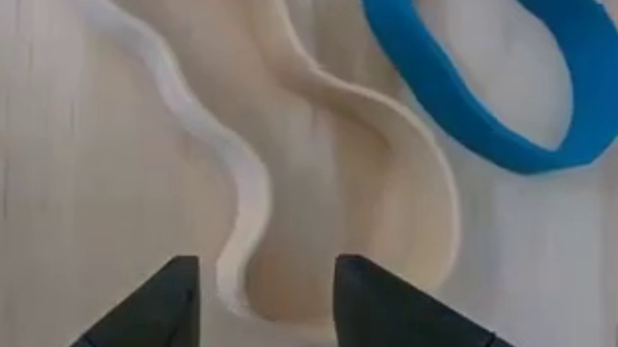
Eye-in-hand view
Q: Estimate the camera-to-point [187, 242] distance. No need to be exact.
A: Close to 13 cm.
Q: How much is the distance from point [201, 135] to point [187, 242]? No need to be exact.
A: Straight line: 2 cm.
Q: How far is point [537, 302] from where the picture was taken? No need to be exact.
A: Depth: 16 cm.
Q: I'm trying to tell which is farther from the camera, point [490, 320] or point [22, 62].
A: That would be point [490, 320].
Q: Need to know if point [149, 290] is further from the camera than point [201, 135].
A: No
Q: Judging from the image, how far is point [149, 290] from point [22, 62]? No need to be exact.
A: Estimated: 6 cm.
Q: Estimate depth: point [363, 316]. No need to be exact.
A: Point [363, 316] sits about 9 cm away.
